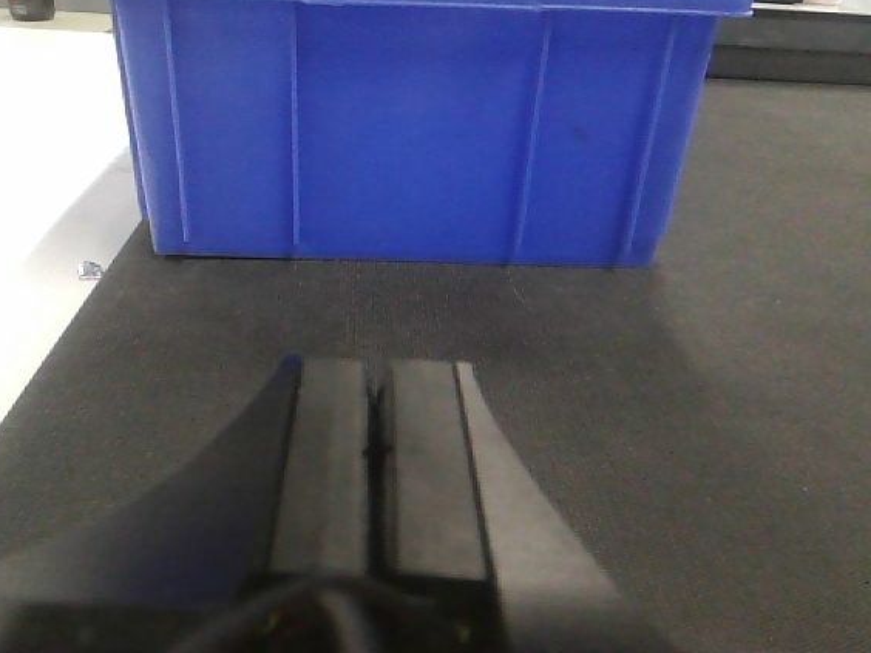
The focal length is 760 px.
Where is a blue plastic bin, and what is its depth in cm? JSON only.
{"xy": [357, 93], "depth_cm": 41.9}
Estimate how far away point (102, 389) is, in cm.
34.7
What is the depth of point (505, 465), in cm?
9.0
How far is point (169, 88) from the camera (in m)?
0.420
